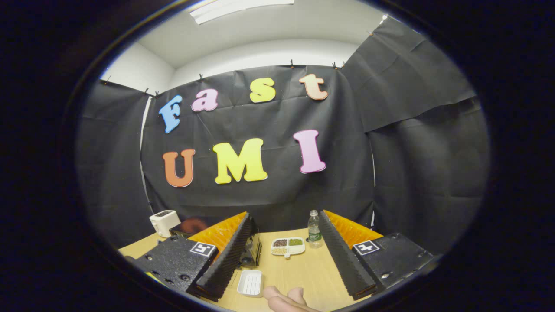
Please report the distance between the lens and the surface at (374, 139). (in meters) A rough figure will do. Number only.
0.80
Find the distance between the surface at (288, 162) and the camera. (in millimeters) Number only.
901
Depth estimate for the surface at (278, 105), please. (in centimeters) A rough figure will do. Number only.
95
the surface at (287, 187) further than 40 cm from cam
yes
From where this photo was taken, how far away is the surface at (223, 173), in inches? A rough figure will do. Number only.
35
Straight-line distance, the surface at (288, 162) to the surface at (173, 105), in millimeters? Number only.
1153
